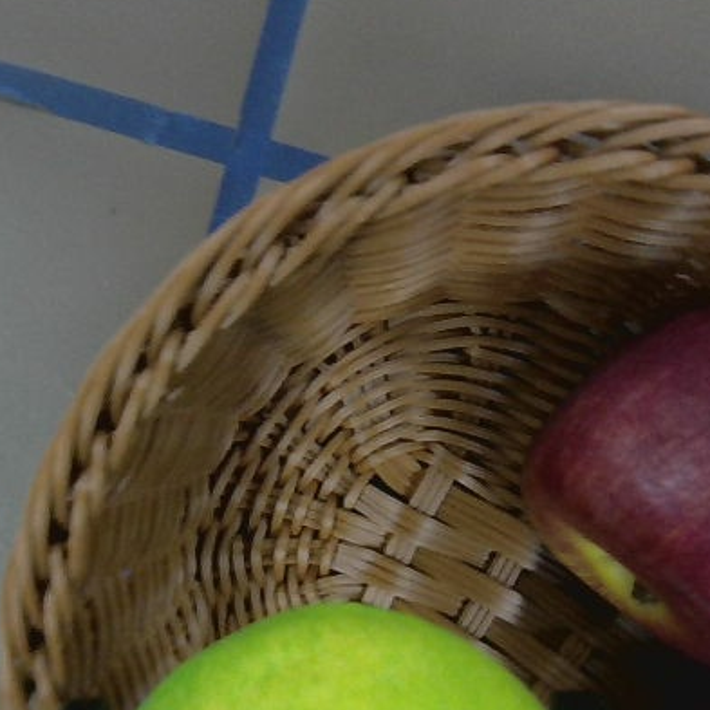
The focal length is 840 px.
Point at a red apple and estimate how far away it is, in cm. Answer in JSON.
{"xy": [683, 476], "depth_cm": 17.1}
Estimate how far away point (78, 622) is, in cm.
19.1
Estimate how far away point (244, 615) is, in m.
0.241
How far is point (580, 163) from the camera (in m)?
0.167
